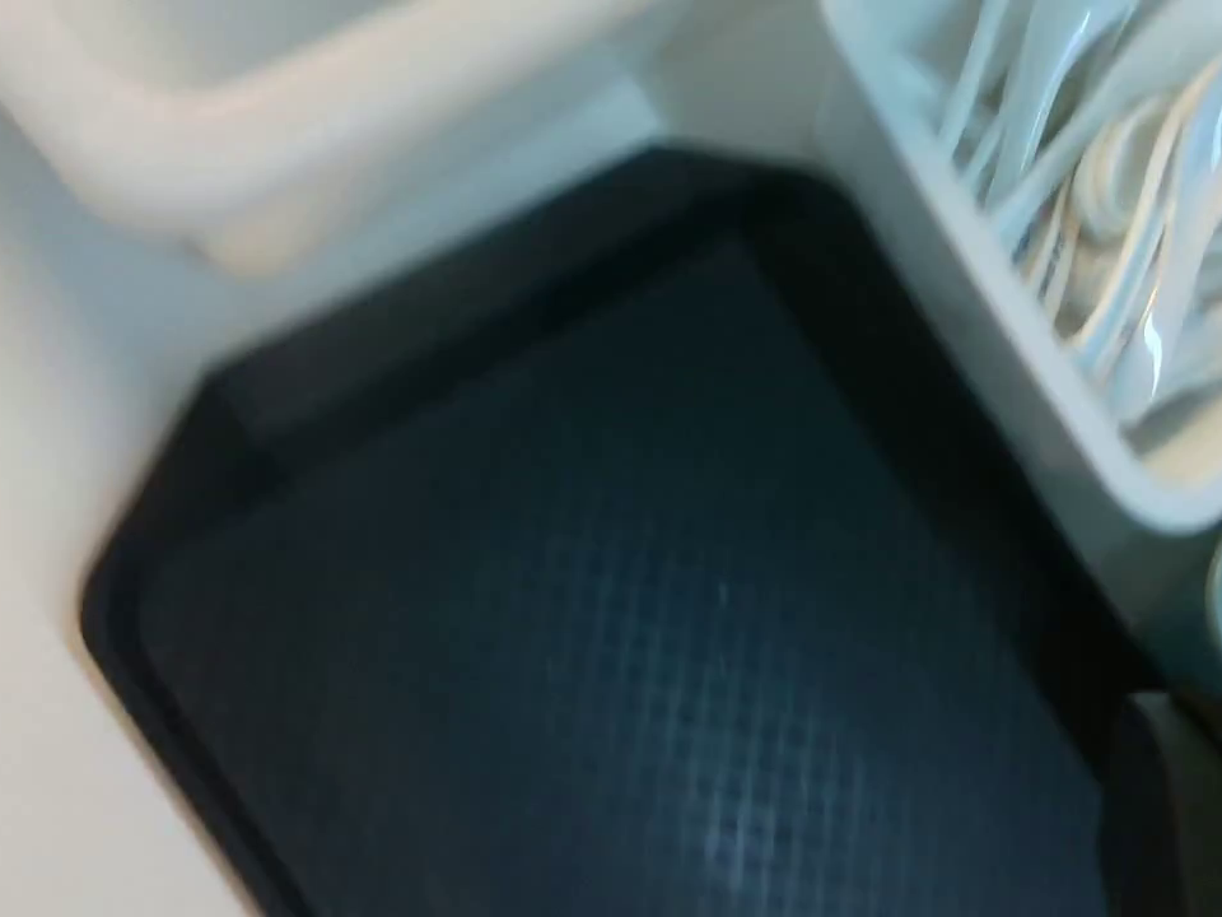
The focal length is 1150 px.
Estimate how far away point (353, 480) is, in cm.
38.2
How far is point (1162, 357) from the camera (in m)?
0.42
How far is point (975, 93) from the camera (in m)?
0.44
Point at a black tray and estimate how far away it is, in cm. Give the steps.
Position in the image: (577, 596)
Opposite edges: (115, 534), (1053, 534)
Size in pixels = 1053 − 115 = 938 px
Real size ≈ 32.5 cm
Depth = focal length × real size / size in pixels = 1150 × 32.5 / 938 = 39.8 cm
